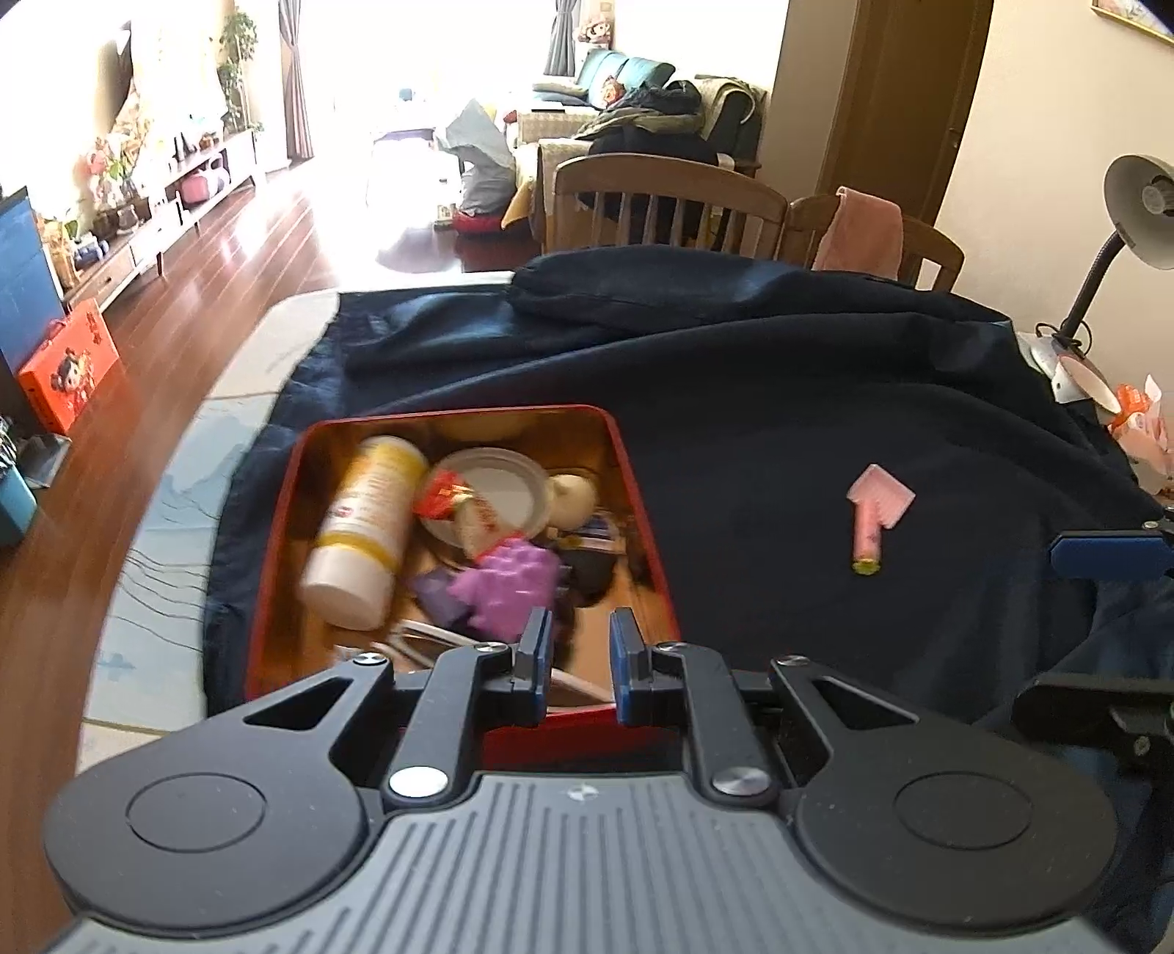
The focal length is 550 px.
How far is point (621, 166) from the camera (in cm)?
89.8
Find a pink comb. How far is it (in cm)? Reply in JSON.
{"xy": [878, 485], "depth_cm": 37.6}
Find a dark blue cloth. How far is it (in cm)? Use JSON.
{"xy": [752, 385], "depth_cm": 42.3}
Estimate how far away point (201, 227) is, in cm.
266.2
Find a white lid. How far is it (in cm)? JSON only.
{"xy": [344, 588], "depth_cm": 24.0}
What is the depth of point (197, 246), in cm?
248.1
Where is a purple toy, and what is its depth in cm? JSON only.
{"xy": [515, 581], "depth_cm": 24.7}
